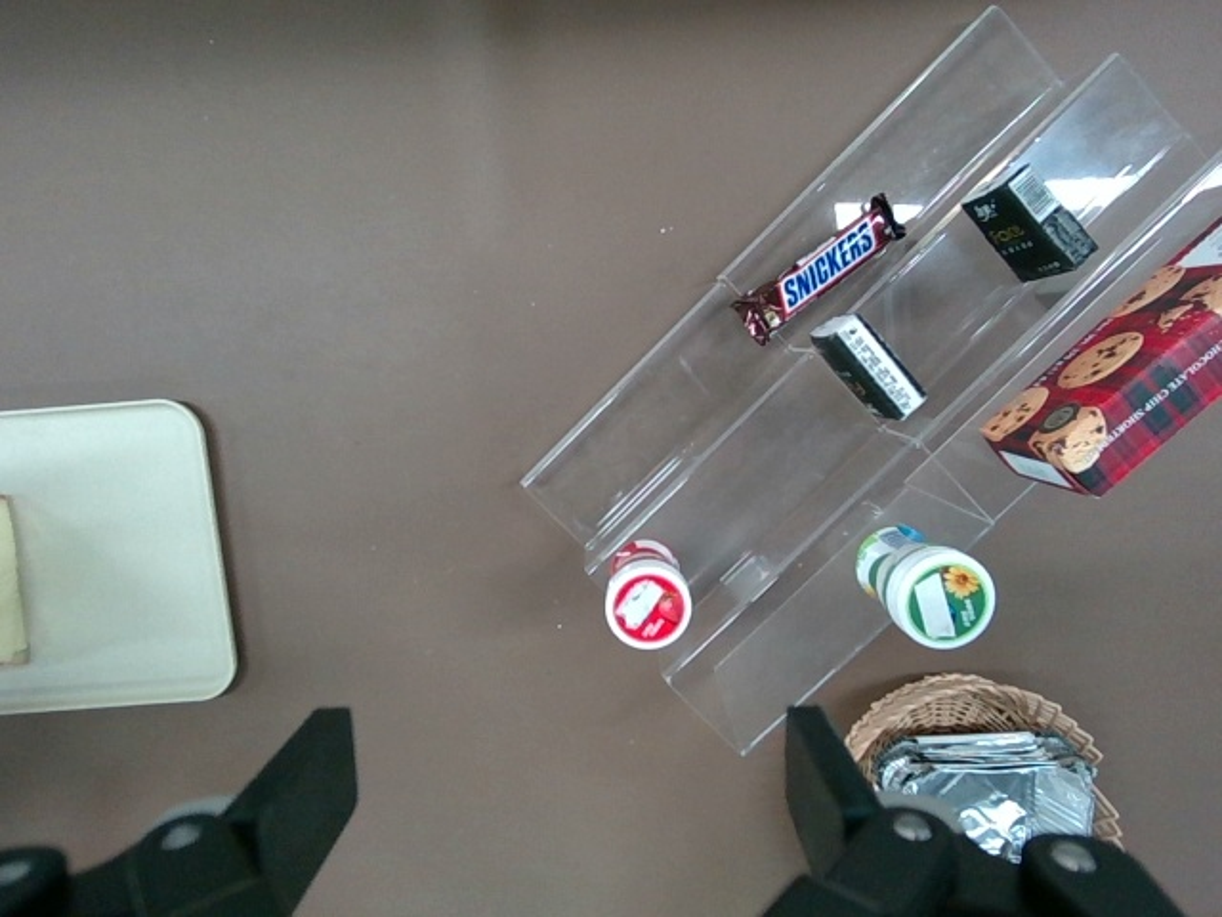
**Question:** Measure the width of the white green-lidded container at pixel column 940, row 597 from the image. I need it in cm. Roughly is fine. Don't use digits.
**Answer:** Five centimetres

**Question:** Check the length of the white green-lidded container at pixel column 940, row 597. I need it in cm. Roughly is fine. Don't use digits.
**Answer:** Eight centimetres

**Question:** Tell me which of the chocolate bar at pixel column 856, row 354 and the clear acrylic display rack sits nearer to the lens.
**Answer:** The chocolate bar

